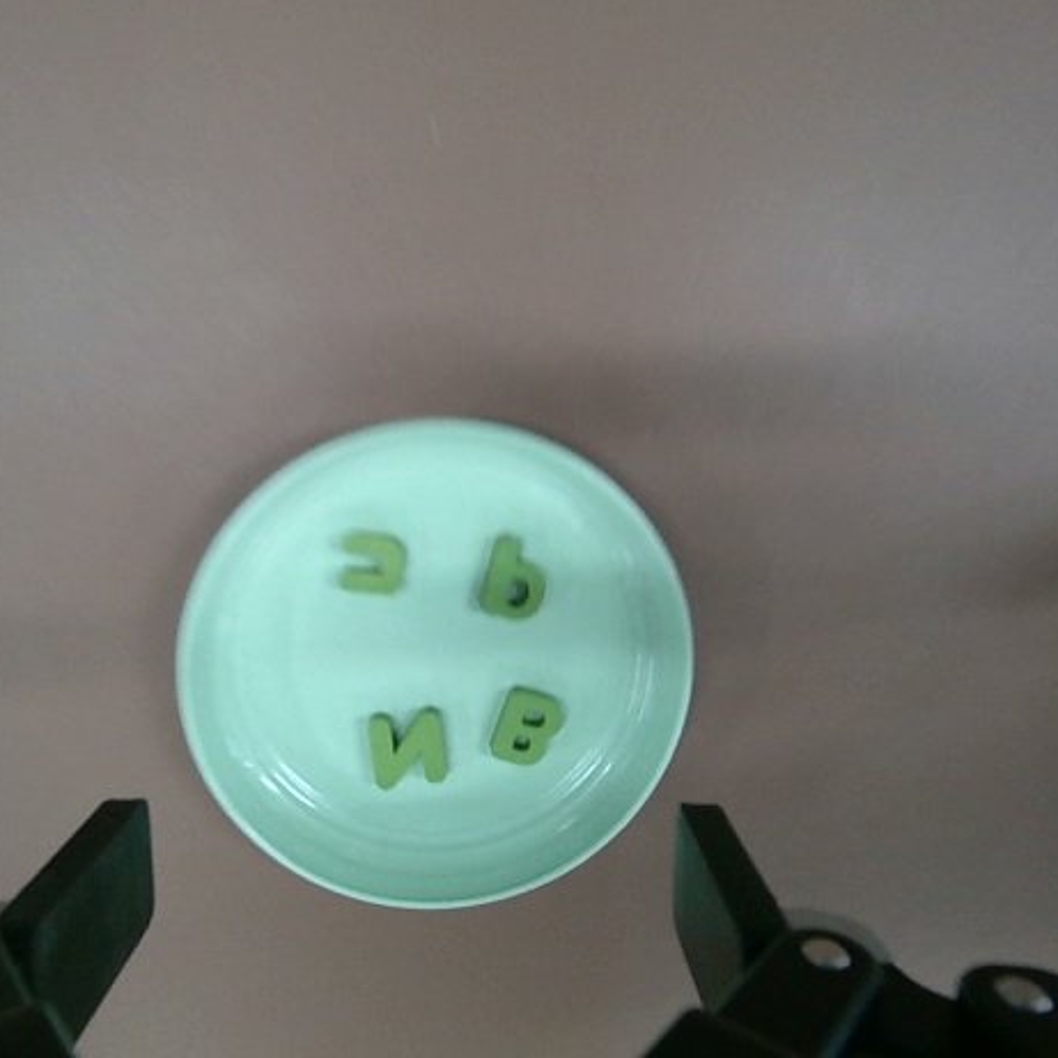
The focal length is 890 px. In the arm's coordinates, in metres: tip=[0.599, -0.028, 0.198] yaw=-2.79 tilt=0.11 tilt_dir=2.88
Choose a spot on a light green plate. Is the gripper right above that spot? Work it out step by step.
Light green plate: at (221, 648)
Where the gripper would land: (400, 597)
Offset right in the image ≈ -0.071 m
Offset up in the image ≈ -0.016 m
Image right, in the arm's axes = (cos(yaw), sin(yaw)) = (cos(-2.79), sin(-2.79)) = (-0.939, -0.344)
Image up, in the arm's axes = (-sin(yaw), cos(yaw)) = (0.344, -0.939)
Move = offset right × image right + offset up × image up = -0.071 × (-0.939, -0.344) + (-0.016) × (0.344, -0.939) = (0.061, 0.039) m
New position = tip + move = (0.599, -0.028) + (0.061, 0.039) = (0.660, 0.011) m
Distance to move = √(0.061² + 0.039²) = 0.072 m
Lined up (within 0.02 m)? 0.072 ≥ 0.02, so no
